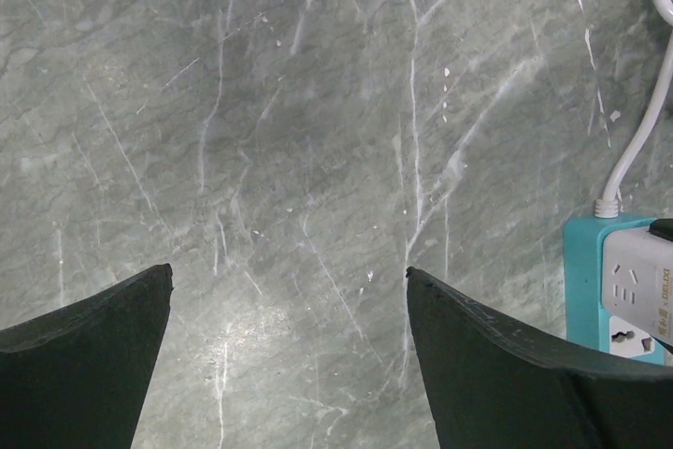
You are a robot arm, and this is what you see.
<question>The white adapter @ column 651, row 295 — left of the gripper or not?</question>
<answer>No.</answer>
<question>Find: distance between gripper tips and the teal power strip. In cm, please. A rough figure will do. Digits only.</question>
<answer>23</answer>
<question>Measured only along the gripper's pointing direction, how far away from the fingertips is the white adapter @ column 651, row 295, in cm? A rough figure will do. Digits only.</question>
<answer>3</answer>
